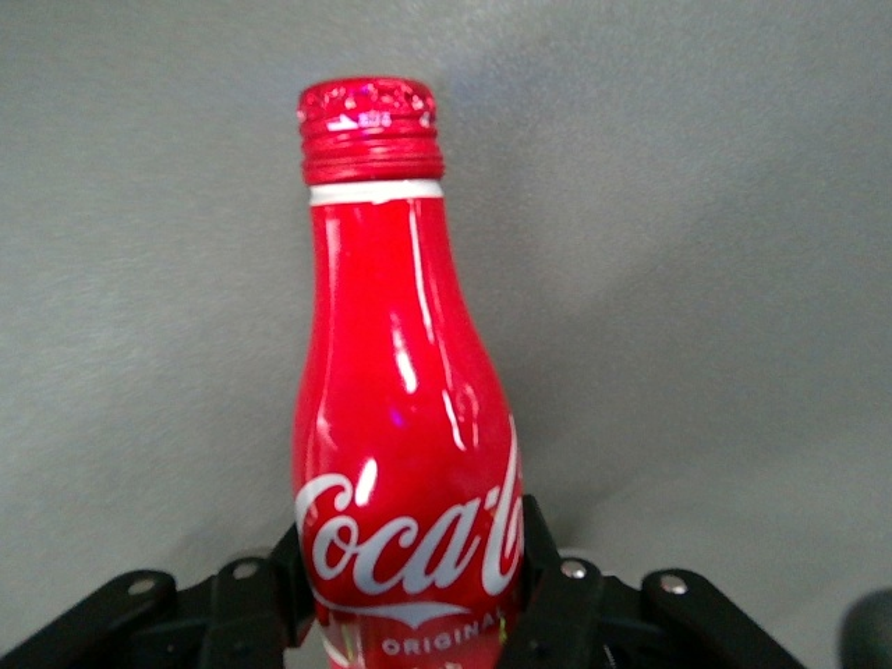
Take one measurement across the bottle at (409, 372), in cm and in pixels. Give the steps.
True span ~ 3.8 cm
Edge pixels: (303, 376), (494, 370)
Span in the image = sqrt((494 - 303)**2 + (376 - 370)**2) = 191 px
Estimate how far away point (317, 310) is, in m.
0.104
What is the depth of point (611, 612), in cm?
9.9
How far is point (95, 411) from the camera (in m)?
0.149
